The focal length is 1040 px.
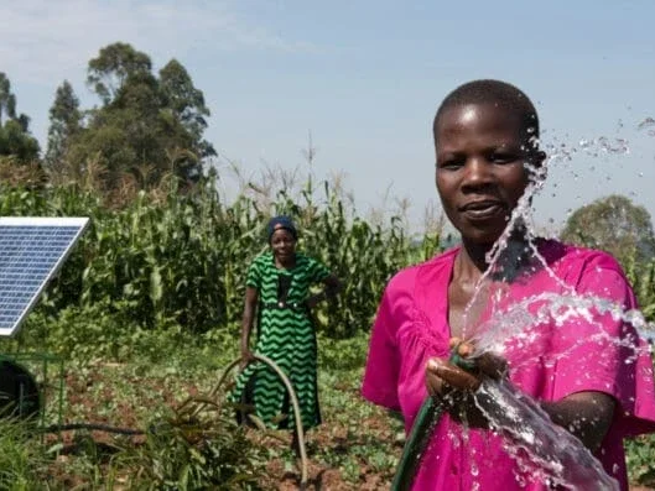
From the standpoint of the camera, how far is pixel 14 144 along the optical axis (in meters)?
33.7

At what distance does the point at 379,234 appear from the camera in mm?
11833

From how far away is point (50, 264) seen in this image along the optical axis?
4.89 meters

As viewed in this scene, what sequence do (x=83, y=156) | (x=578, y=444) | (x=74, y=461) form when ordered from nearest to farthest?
(x=578, y=444), (x=74, y=461), (x=83, y=156)

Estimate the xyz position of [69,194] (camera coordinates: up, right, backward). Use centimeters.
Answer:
(58, -296, -1201)

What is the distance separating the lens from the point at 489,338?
1602 millimetres

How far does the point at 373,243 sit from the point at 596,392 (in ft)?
33.1

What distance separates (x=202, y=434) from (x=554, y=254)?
207cm

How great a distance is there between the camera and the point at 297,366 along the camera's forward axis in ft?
19.6

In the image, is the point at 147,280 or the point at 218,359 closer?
the point at 218,359

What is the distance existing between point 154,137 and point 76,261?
910 inches

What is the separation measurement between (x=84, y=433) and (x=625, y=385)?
3.89m

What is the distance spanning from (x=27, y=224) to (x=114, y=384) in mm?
2725

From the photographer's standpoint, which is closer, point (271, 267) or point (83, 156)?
point (271, 267)

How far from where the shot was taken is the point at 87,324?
10099mm

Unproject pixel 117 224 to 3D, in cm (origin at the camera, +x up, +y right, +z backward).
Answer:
(24, -235, -1166)

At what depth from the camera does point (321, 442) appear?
235 inches

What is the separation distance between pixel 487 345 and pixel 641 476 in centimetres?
396

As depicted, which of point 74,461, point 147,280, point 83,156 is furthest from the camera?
point 83,156

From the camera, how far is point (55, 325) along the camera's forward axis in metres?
10.3

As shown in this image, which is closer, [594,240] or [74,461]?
[74,461]

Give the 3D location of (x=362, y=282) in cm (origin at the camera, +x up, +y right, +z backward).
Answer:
(-41, 39, -1162)

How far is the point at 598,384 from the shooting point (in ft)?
5.45
